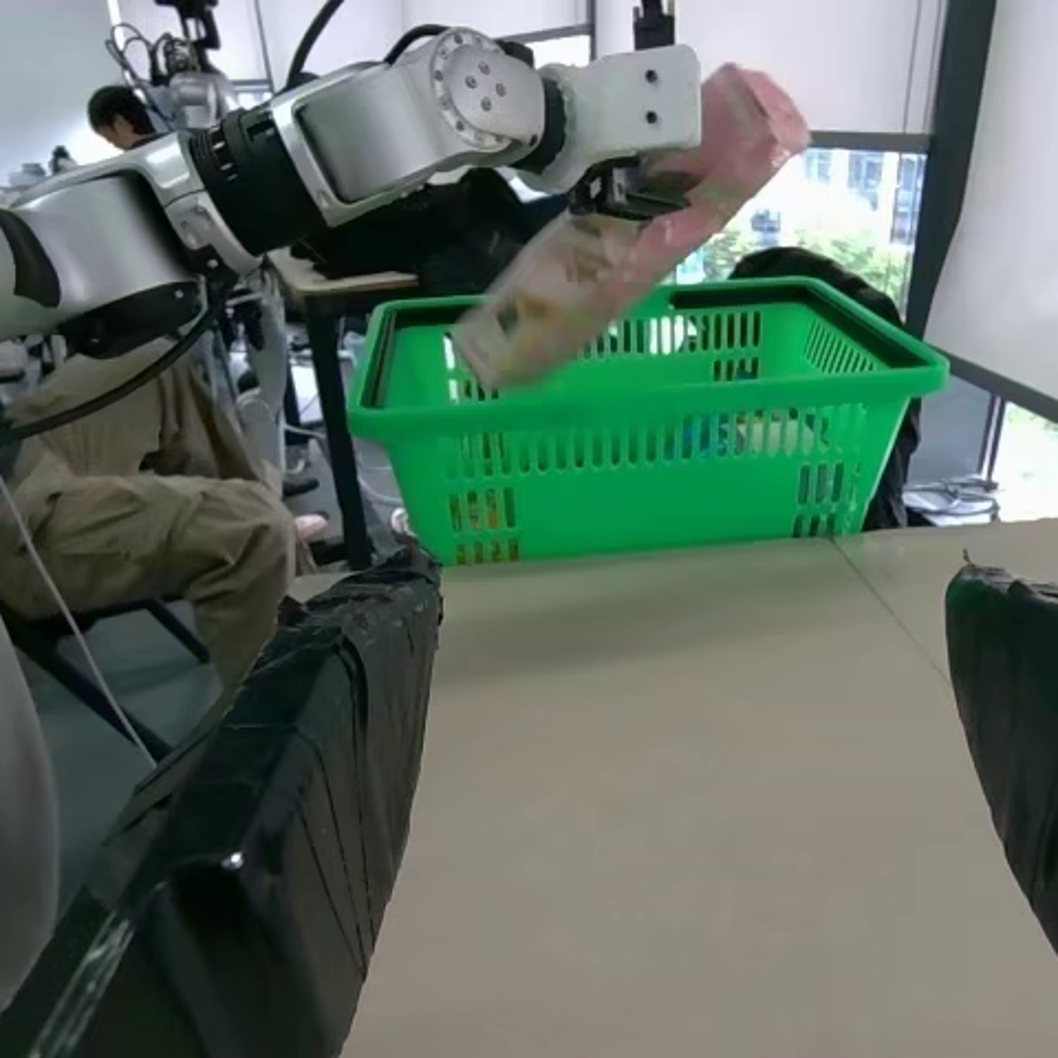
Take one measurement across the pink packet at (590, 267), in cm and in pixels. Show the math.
Actual size ~ 24.7 cm
Edge pixels: (477, 372), (782, 91)
Size in pixels = sqrt((782 - 477)**2 + (372 - 91)**2) = 415 px
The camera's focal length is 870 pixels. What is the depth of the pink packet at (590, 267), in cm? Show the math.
Depth = focal length * actual size / size in pixels = 870 * 24.7 / 415 = 51.8 cm
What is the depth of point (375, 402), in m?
0.562
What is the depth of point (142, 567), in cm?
105.7
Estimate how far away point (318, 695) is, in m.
0.066
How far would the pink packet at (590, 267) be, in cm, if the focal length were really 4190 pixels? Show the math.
Depth = focal length * actual size / size in pixels = 4190 * 24.7 / 415 = 249.4 cm
